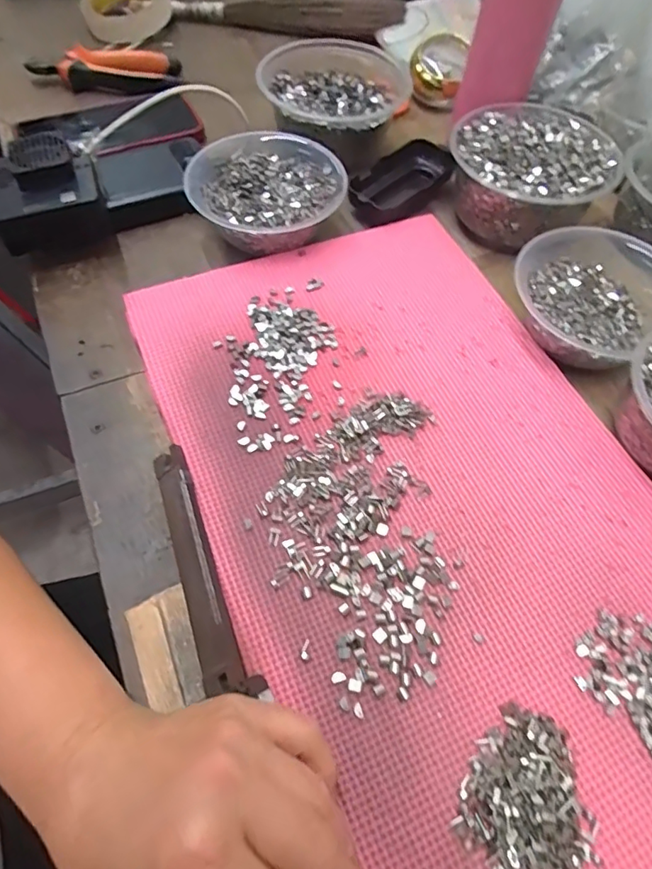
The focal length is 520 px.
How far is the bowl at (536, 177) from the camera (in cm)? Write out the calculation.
Opposite edges: (454, 173), (623, 173)
True size across the view: about 14.1 cm
Apparent size = 623 - 454 = 169 px
Depth = focal length * true size / apparent size = 520 * 14.1 / 169 = 43.4 cm
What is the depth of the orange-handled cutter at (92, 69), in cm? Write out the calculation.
Opposite edges: (23, 65), (181, 72)
True size across the view: about 17.0 cm
Apparent size = sqrt((181 - 23)^2 + (72 - 65)^2) = 158 px
Depth = focal length * true size / apparent size = 520 * 17.0 / 158 = 55.9 cm
